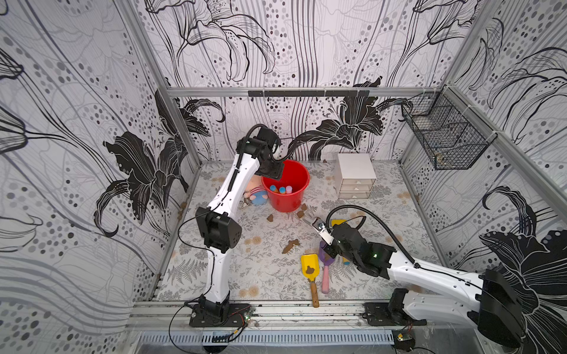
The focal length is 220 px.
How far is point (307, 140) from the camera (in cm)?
117.0
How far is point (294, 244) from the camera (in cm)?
91.8
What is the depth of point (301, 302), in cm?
78.5
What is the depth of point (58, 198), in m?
0.518
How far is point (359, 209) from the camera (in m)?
0.614
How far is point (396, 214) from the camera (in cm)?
101.5
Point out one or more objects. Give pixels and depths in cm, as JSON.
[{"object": "purple trowel pink handle", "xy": [325, 259], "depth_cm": 87.4}, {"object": "yellow trowel wooden handle", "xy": [310, 262], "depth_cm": 86.3}, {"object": "white mini drawer cabinet", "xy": [355, 176], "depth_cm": 97.2}]
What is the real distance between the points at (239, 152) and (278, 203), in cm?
46.2
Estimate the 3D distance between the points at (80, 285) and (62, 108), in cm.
46.2
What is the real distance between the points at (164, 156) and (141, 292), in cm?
54.9
